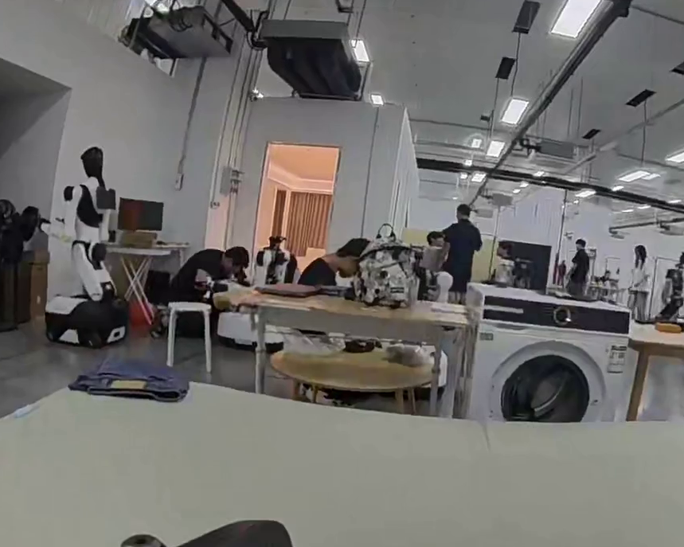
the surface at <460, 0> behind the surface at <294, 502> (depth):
19.0 feet
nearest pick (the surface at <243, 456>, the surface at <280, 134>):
the surface at <243, 456>
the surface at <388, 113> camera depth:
21.2 feet
